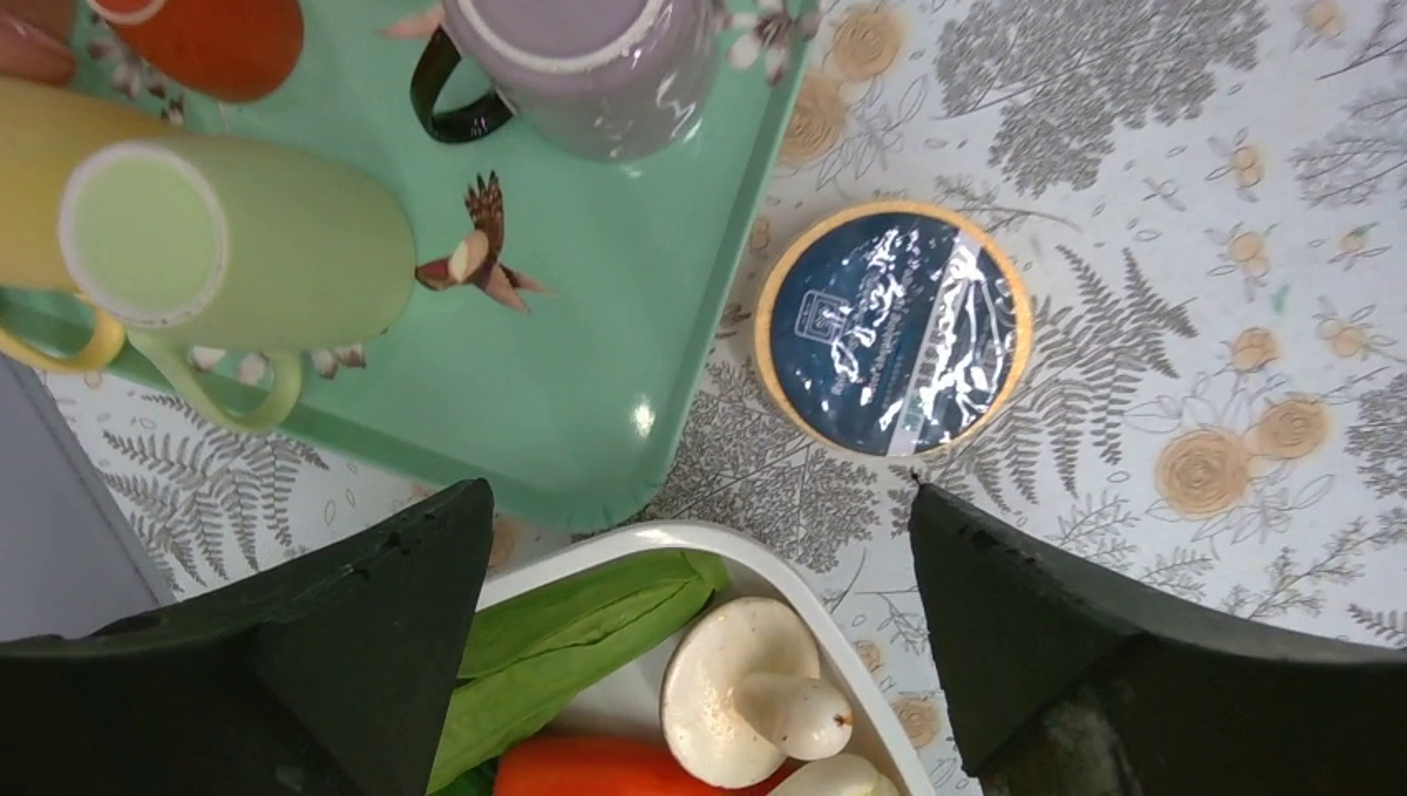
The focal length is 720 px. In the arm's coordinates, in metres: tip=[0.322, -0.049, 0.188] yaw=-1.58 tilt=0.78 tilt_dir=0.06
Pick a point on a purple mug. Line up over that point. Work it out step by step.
Purple mug: pixel (579, 60)
Spot straight below the gripper: (728, 410)
Error right in the picture ≈ -0.043 m
Error up in the picture ≈ 0.119 m
Picture right, in the arm's axes = (cos(yaw), sin(yaw)) = (cos(-1.58), sin(-1.58)) = (-0.009, -1.000)
Picture up, in the arm's axes = (-sin(yaw), cos(yaw)) = (1.000, -0.009)
Move = error right × picture right + error up × picture up = -0.043 × (-0.009, -1.000) + 0.119 × (1.000, -0.009) = (0.119, 0.042) m
Goal = tip + move = (0.322, -0.049) + (0.119, 0.042) = (0.441, -0.007) m
Distance to move = √(0.119² + 0.042²) = 0.126 m
Lined up before the move (within 0.02 m)? 0.126 ≥ 0.02, so no
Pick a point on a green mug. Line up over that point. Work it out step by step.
Green mug: pixel (249, 247)
Spot straight below the gripper: (728, 410)
Error right in the picture ≈ -0.151 m
Error up in the picture ≈ 0.062 m
Picture right, in the arm's axes = (cos(yaw), sin(yaw)) = (cos(-1.58), sin(-1.58)) = (-0.009, -1.000)
Picture up, in the arm's axes = (-sin(yaw), cos(yaw)) = (1.000, -0.009)
Move = error right × picture right + error up × picture up = -0.151 × (-0.009, -1.000) + 0.062 × (1.000, -0.009) = (0.063, 0.150) m
Goal = tip + move = (0.322, -0.049) + (0.063, 0.150) = (0.385, 0.101) m
Distance to move = √(0.063² + 0.150²) = 0.163 m
Lined up before the move (within 0.02 m)? 0.163 ≥ 0.02, so no
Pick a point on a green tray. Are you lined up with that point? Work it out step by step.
Green tray: pixel (550, 365)
Spot straight below the gripper: (728, 410)
Error right in the picture ≈ -0.080 m
Error up in the picture ≈ 0.020 m
Picture right, in the arm's axes = (cos(yaw), sin(yaw)) = (cos(-1.58), sin(-1.58)) = (-0.009, -1.000)
Picture up, in the arm's axes = (-sin(yaw), cos(yaw)) = (1.000, -0.009)
Move = error right × picture right + error up × picture up = -0.080 × (-0.009, -1.000) + 0.020 × (1.000, -0.009) = (0.021, 0.080) m
Goal = tip + move = (0.322, -0.049) + (0.021, 0.080) = (0.343, 0.031) m
Distance to move = √(0.021² + 0.080²) = 0.083 m
Lined up (within 0.02 m)? 0.083 ≥ 0.02, so no
